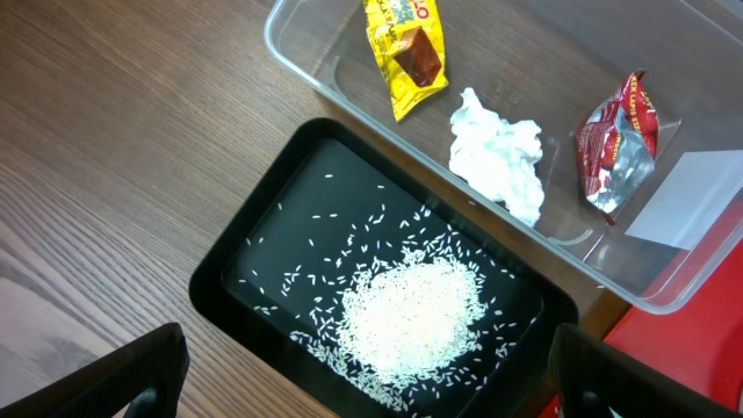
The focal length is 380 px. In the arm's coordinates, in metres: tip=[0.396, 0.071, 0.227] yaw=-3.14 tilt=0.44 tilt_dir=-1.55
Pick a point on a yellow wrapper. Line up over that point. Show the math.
Yellow wrapper: at (398, 17)
Where the gripper would land: (373, 244)
Offset right in the picture: about 0.016 m
Offset up in the picture: about 0.170 m
Picture right, in the arm's axes = (cos(yaw), sin(yaw)) = (cos(-3.14), sin(-3.14)) = (-1.000, -0.002)
Picture up, in the arm's axes = (-sin(yaw), cos(yaw)) = (0.002, -1.000)
Move = offset right * picture right + offset up * picture up = 0.016 * (-1.000, -0.002) + 0.170 * (0.002, -1.000) = (-0.016, -0.170) m
New position = tip + move = (0.396, 0.071) + (-0.016, -0.170) = (0.380, -0.099) m
Length of the move = sqrt((-0.016)^2 + (-0.170)^2) = 0.171 m
Already lined up (within 0.02 m)? 0.171 >= 0.02, so no
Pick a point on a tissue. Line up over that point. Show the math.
Tissue: at (496, 146)
Where the gripper would land: (373, 244)
Offset right in the picture: about 0.095 m
Offset up in the picture: about 0.081 m
Picture right, in the arm's axes = (cos(yaw), sin(yaw)) = (cos(-3.14), sin(-3.14)) = (-1.000, -0.002)
Picture up, in the arm's axes = (-sin(yaw), cos(yaw)) = (0.002, -1.000)
Move = offset right * picture right + offset up * picture up = 0.095 * (-1.000, -0.002) + 0.081 * (0.002, -1.000) = (-0.095, -0.081) m
New position = tip + move = (0.396, 0.071) + (-0.095, -0.081) = (0.301, -0.010) m
Length of the move = sqrt((-0.095)^2 + (-0.081)^2) = 0.125 m
Already lined up (within 0.02 m)? 0.125 >= 0.02, so no
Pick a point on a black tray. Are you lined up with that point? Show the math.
Black tray: at (259, 251)
Where the gripper would land: (373, 244)
Offset right in the picture: about -0.101 m
Offset up in the picture: about -0.009 m
Picture right, in the arm's axes = (cos(yaw), sin(yaw)) = (cos(-3.14), sin(-3.14)) = (-1.000, -0.002)
Picture up, in the arm's axes = (-sin(yaw), cos(yaw)) = (0.002, -1.000)
Move = offset right * picture right + offset up * picture up = -0.101 * (-1.000, -0.002) + (-0.009) * (0.002, -1.000) = (0.101, 0.009) m
New position = tip + move = (0.396, 0.071) + (0.101, 0.009) = (0.497, 0.080) m
Length of the move = sqrt(0.101^2 + 0.009^2) = 0.101 m
Lined up (within 0.02 m)? 0.101 >= 0.02, so no
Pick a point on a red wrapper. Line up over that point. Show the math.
Red wrapper: at (618, 134)
Where the gripper would land: (373, 244)
Offset right in the picture: about 0.181 m
Offset up in the picture: about 0.090 m
Picture right, in the arm's axes = (cos(yaw), sin(yaw)) = (cos(-3.14), sin(-3.14)) = (-1.000, -0.002)
Picture up, in the arm's axes = (-sin(yaw), cos(yaw)) = (0.002, -1.000)
Move = offset right * picture right + offset up * picture up = 0.181 * (-1.000, -0.002) + 0.090 * (0.002, -1.000) = (-0.181, -0.090) m
New position = tip + move = (0.396, 0.071) + (-0.181, -0.090) = (0.215, -0.019) m
Length of the move = sqrt((-0.181)^2 + (-0.090)^2) = 0.202 m
Already lined up (within 0.02 m)? 0.202 >= 0.02, so no
